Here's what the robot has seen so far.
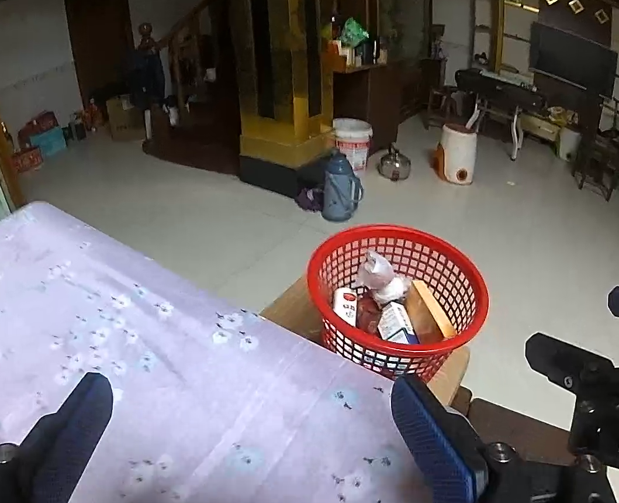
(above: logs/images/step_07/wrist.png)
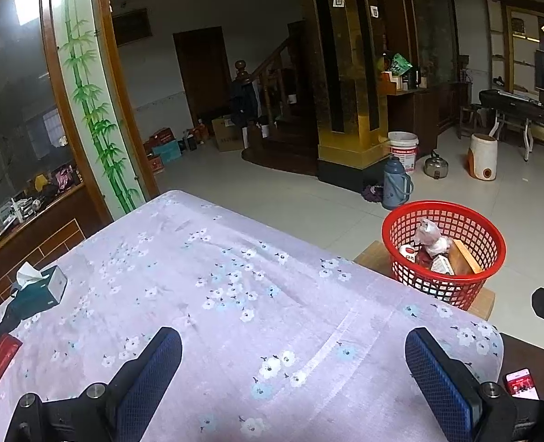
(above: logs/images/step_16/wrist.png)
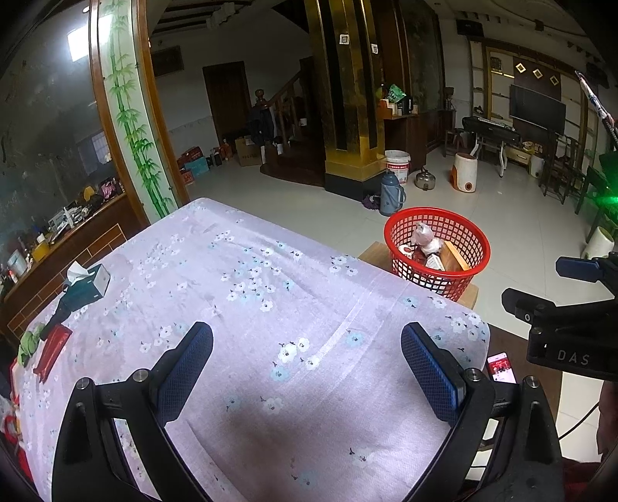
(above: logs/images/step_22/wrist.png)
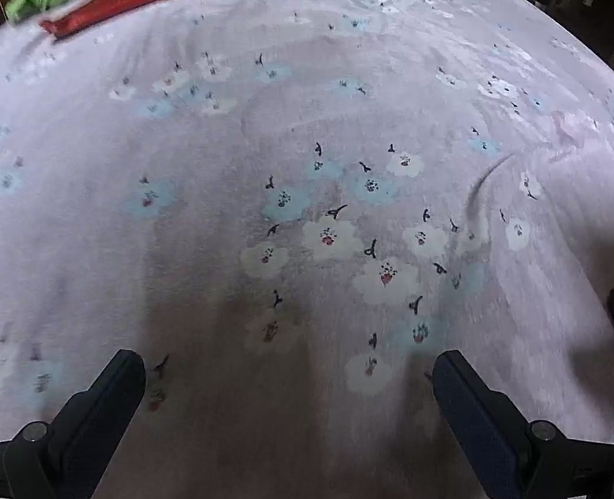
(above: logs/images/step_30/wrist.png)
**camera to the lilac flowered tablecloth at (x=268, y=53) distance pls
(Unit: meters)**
0.2 m

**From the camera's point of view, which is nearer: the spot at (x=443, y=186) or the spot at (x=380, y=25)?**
the spot at (x=443, y=186)

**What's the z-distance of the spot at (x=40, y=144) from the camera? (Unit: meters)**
0.2 m

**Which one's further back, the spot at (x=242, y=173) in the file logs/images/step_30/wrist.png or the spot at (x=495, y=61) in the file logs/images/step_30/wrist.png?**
the spot at (x=495, y=61) in the file logs/images/step_30/wrist.png

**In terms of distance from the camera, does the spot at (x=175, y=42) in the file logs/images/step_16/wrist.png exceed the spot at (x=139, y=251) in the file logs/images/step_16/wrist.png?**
yes

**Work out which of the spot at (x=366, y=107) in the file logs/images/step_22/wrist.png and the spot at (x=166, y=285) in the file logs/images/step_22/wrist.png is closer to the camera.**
the spot at (x=166, y=285) in the file logs/images/step_22/wrist.png

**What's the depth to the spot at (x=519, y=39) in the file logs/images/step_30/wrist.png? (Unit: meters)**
0.3 m

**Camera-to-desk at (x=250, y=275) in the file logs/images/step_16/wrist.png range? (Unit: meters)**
0.4 m

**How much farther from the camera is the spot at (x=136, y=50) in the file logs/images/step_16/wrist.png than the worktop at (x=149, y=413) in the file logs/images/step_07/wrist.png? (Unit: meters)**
3.4 m

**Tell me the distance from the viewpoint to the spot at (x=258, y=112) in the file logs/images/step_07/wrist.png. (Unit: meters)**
2.1 m

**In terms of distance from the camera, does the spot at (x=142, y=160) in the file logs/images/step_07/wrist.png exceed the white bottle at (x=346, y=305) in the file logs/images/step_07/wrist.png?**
yes

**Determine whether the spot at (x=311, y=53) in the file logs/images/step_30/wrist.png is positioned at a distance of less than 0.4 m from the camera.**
yes

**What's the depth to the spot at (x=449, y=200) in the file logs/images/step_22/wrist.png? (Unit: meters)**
2.0 m

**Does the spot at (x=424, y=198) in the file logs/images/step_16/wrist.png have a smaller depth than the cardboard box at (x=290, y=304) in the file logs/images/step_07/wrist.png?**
no

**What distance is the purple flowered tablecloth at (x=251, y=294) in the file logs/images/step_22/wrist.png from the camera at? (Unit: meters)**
0.4 m

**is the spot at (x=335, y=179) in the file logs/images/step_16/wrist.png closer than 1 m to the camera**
no

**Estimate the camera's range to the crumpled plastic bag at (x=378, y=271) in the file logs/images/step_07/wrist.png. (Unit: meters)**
0.4 m

